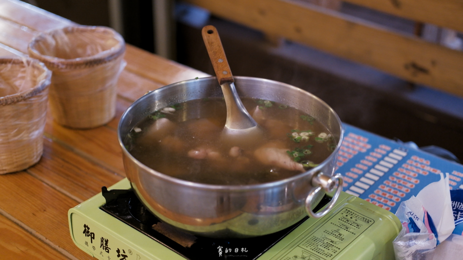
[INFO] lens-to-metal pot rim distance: 74 cm
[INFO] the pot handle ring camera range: 77 cm
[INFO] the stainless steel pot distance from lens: 75 cm
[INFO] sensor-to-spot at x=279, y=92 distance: 97 cm
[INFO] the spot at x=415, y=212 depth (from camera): 93 cm
